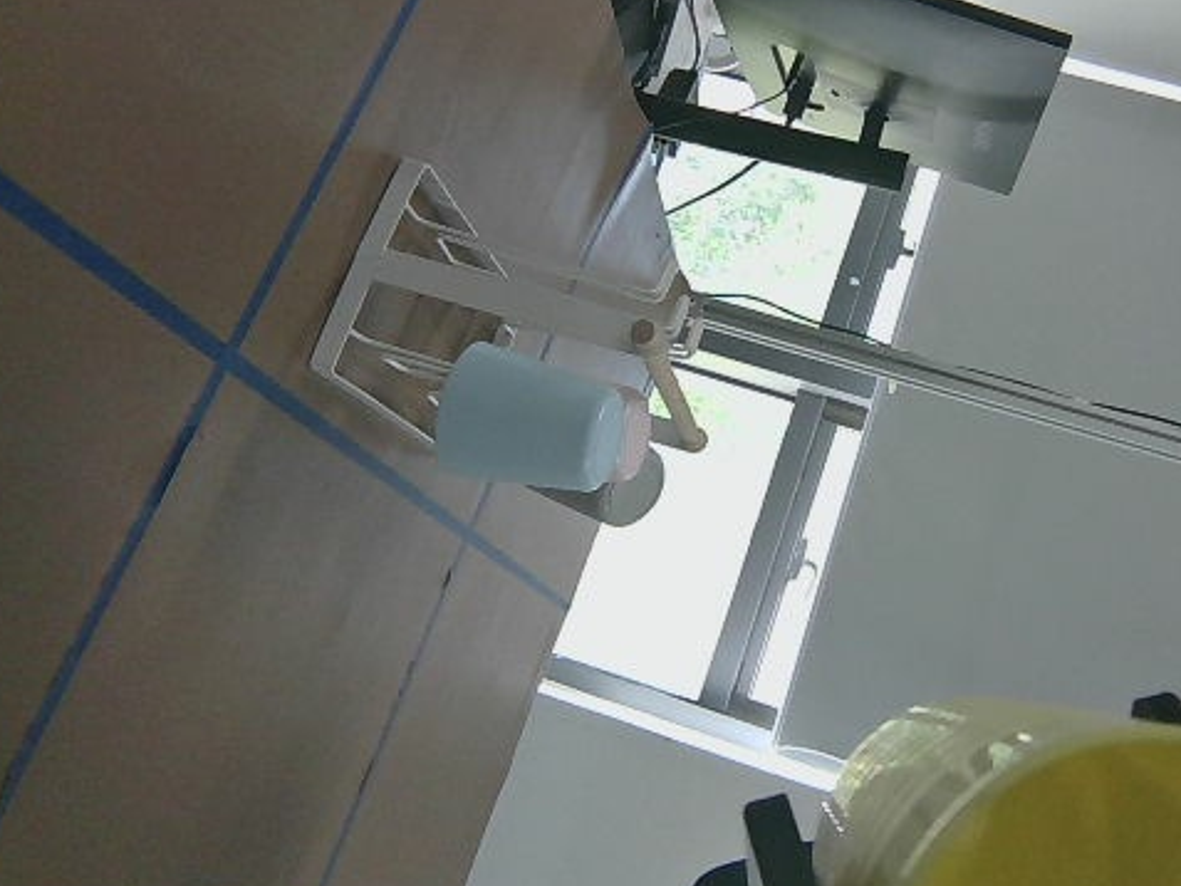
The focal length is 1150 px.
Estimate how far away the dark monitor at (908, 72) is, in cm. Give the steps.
True span ≈ 31.0 cm
Edge pixels: (721, 13), (1040, 115)
Span in pixels = √((1040 - 721)² + (115 - 13)²) = 335 px
Depth = focal length · true span / span in pixels = 1150 · 31.0 / 335 = 106.4 cm
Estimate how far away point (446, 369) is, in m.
0.661
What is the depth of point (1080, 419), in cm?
132.3
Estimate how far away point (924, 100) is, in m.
1.109
